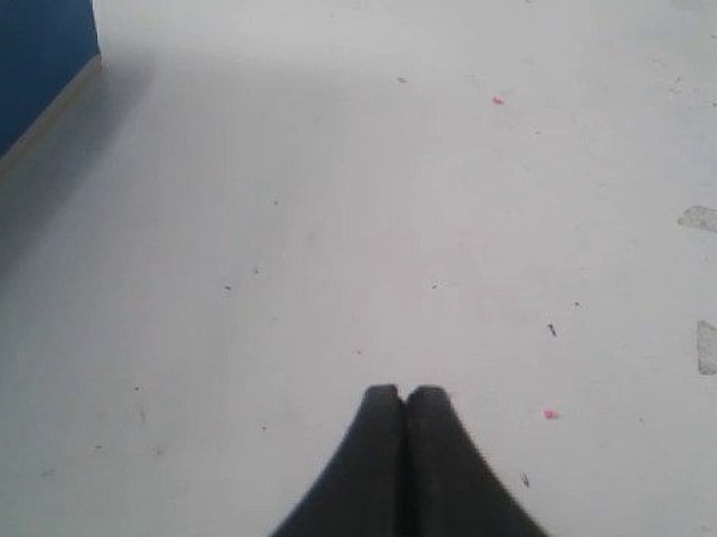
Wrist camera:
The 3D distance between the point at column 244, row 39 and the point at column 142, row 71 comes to 2.9 inches.
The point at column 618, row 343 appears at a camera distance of 12.3 inches.
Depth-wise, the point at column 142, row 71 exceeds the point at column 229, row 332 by 5.7 inches.
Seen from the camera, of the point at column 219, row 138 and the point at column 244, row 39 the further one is the point at column 244, row 39.
